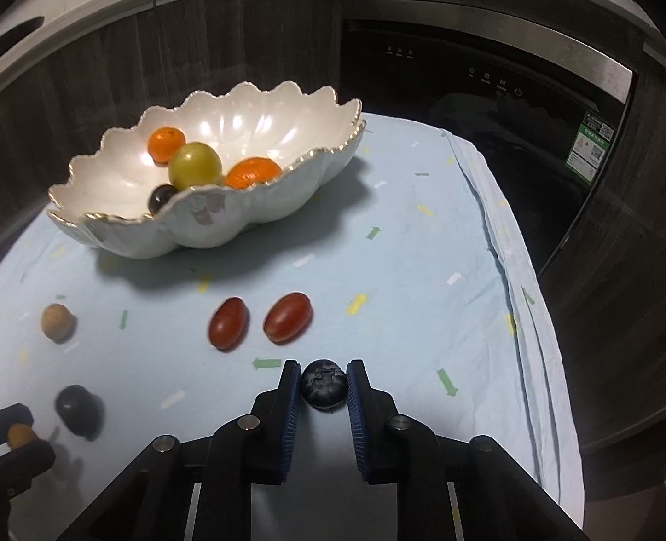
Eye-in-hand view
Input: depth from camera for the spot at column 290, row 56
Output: Around 51.7 centimeters.
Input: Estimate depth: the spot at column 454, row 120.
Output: Around 39.0 centimeters.
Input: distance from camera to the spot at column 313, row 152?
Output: Around 13.7 centimeters.
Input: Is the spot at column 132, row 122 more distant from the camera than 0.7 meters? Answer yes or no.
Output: No.
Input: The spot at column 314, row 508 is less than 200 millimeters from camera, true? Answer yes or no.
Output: Yes.
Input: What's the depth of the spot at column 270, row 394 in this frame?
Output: Around 9.2 centimeters.
